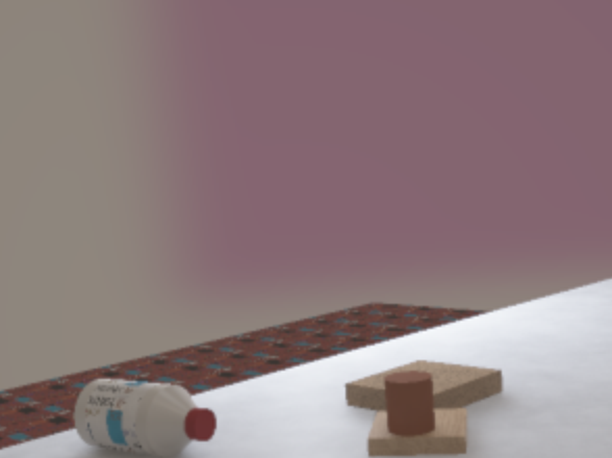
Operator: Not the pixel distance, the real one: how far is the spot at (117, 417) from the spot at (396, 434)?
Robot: around 25.6 cm
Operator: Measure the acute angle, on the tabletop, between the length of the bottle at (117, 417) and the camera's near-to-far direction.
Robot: around 55°
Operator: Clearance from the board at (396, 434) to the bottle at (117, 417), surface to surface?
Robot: around 14.0 cm
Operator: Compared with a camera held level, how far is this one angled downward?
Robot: around 4°
